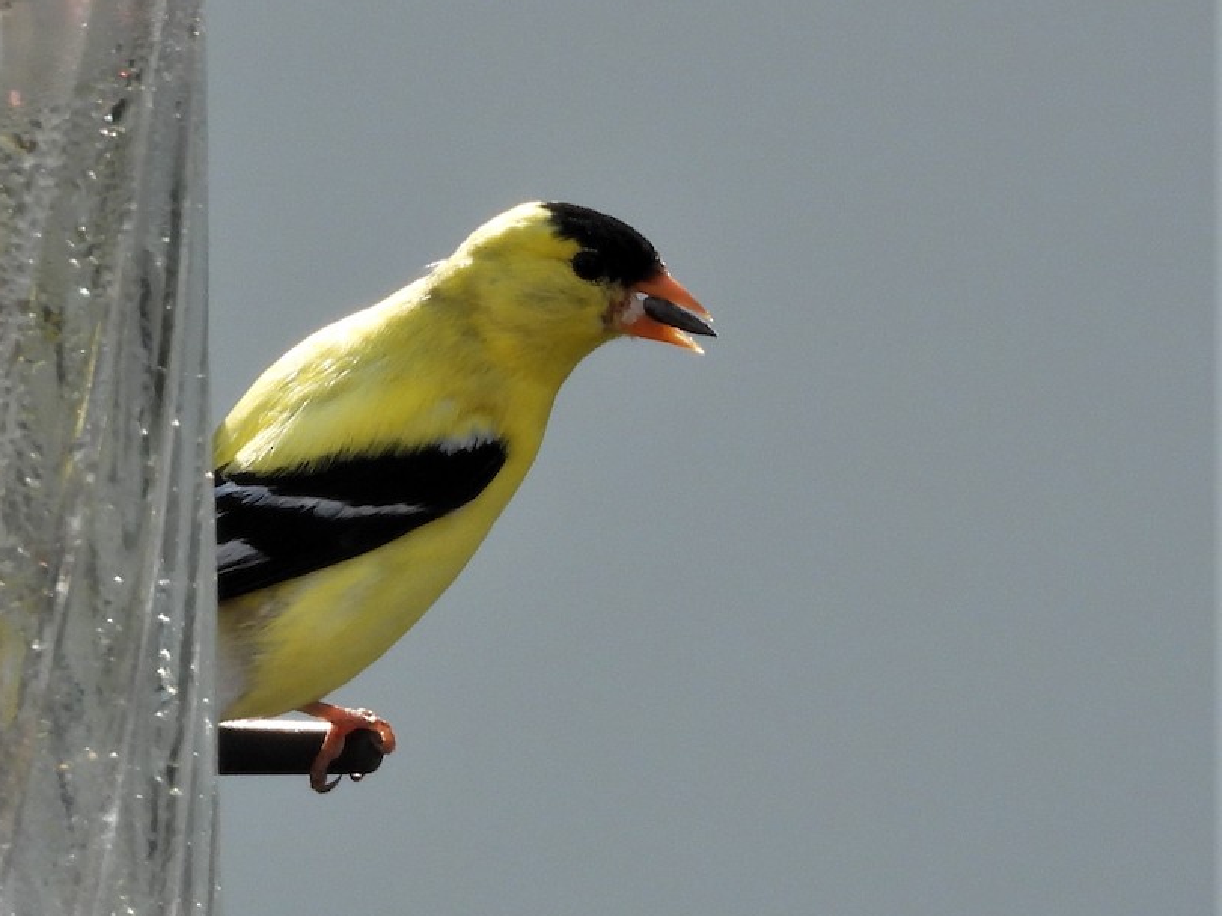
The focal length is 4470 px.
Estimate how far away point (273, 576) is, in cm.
48.8
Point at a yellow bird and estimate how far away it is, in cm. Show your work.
Location: (409, 448)
Edge pixels: (219, 702), (604, 214)
Size in pixels = √((604 - 219)² + (702 - 214)²) = 622 px
True size ≈ 7.0 cm
Distance from the camera = focal length × true size / size in pixels = 4470 × 7.0 / 622 = 50.3 cm
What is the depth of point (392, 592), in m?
0.49
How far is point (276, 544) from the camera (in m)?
0.49
